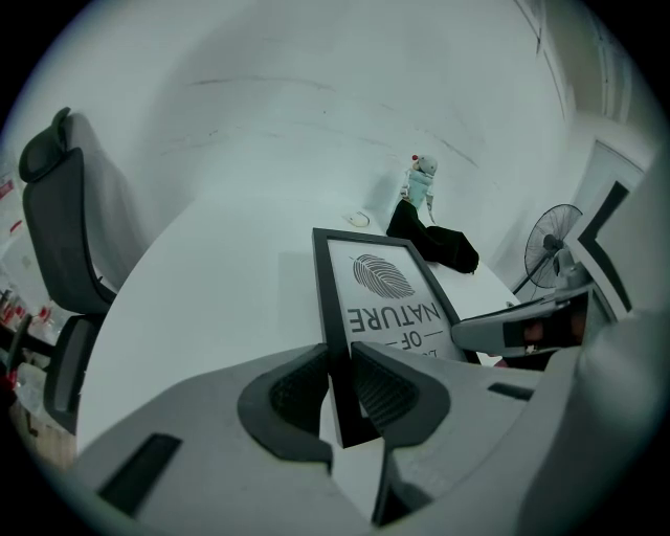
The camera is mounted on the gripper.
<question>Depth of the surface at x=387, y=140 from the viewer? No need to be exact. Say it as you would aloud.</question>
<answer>thirty-eight centimetres</answer>
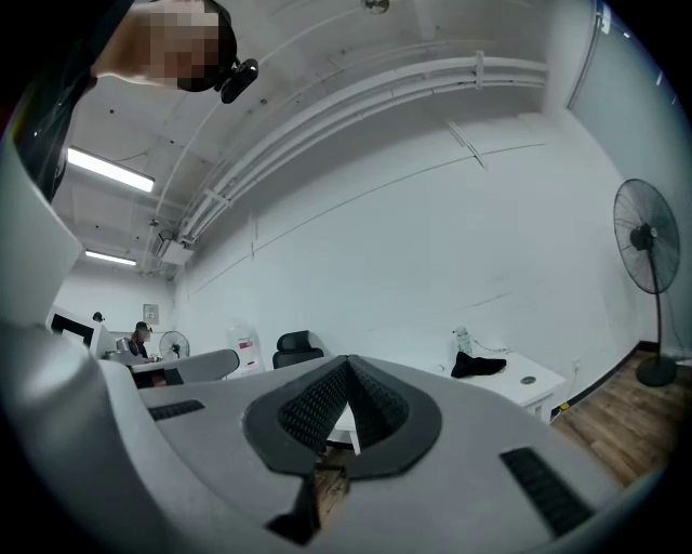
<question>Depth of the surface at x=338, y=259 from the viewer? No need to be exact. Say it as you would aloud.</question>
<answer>one hundred thirty centimetres</answer>
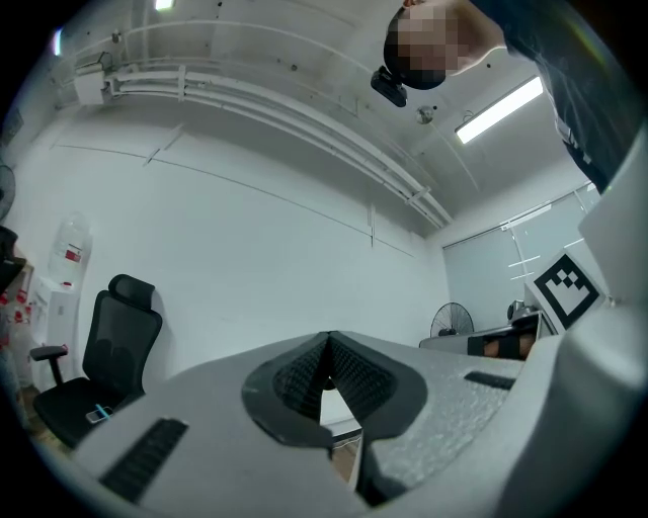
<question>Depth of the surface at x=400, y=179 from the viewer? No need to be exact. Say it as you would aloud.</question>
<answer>one hundred fifty-seven centimetres</answer>
